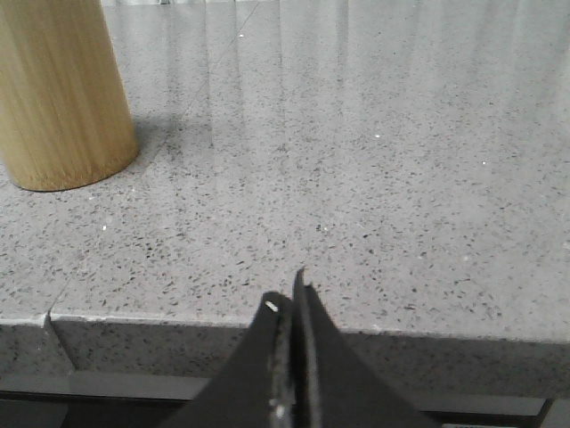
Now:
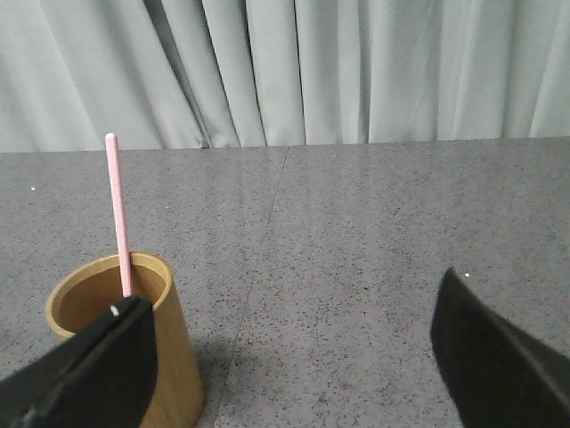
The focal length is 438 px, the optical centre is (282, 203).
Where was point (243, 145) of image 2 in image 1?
[208, 2]
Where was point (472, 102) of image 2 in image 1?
out of view
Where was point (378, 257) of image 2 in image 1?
[355, 61]
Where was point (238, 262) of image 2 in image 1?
[192, 68]
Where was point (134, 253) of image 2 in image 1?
out of view
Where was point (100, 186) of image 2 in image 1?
hidden
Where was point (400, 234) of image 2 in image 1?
[380, 48]
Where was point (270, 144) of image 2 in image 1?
[238, 1]
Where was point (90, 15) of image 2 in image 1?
out of view
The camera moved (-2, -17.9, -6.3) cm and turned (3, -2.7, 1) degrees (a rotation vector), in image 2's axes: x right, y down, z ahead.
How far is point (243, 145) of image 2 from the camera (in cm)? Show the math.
Same point in image 1: (208, 2)
Lens distortion: small
With the camera's turn undone = (208, 2) rotated by (-3, 2.7, -1) degrees = (227, 31)
Shift in y = 31 - 145 = -114 px
Pixels from centre = 31 - 203 = -172 px
Depth = (focal length * move down - pixels from centre * move ahead) / shift = (438 * (-17.9) - (-172) * (-6.3)) / (-114) = (-7840.2 - 1083.6) / (-114) = -8923.8 / (-114) = 78.3 cm
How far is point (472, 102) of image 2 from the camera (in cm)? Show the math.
Same point in image 1: out of view, so can't triangulate
Estimated depth ≈ 69.6 cm
